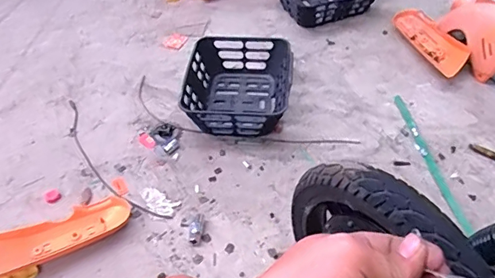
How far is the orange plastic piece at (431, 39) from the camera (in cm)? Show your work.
Edge pixels: (400, 11), (461, 69)
Physical size ~ 26.2 cm
Apparent size = sqrt((461 - 400)**2 + (69 - 11)**2) = 84 px
Focal length ~ 460 px
Depth = focal length * physical size / apparent size = 460 * 26.2 / 84 = 143.5 cm
